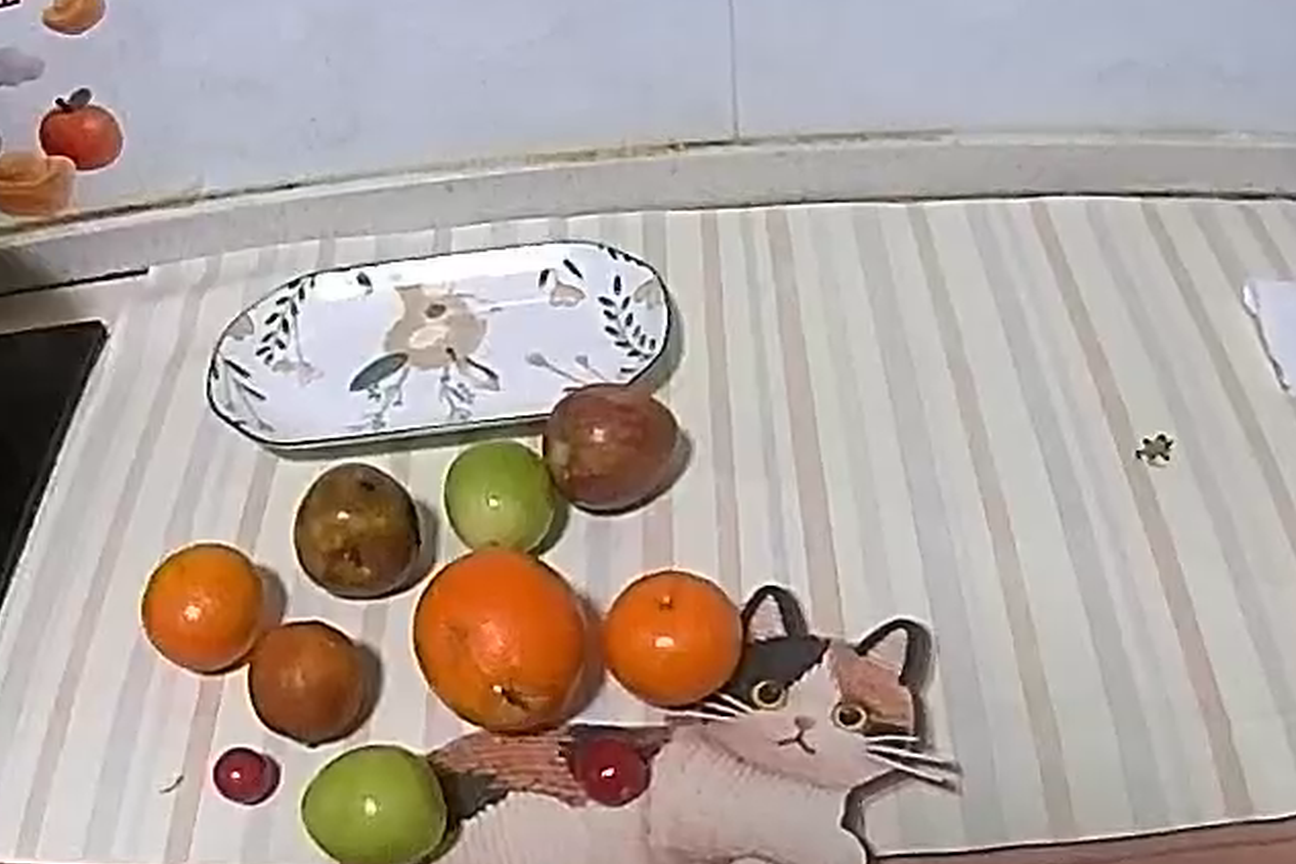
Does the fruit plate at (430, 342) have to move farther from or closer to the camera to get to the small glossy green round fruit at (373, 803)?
closer
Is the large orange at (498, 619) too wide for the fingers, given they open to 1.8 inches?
yep
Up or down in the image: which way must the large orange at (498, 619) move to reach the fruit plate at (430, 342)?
up
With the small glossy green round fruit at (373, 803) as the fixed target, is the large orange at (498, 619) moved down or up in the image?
down
